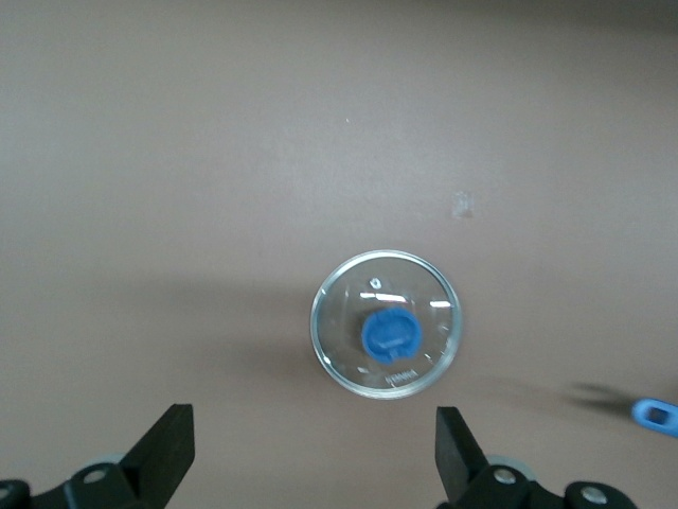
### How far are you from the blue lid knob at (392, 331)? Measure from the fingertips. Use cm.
It measures 26.7cm.

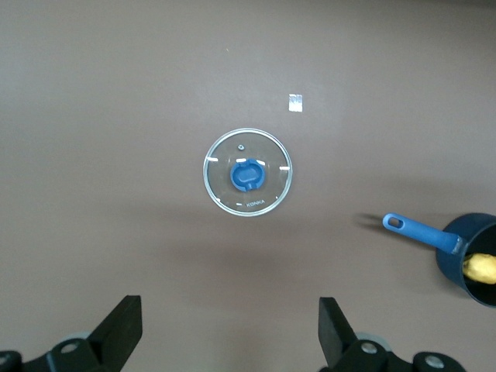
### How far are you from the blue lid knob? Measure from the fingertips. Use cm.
It measures 38.5cm.

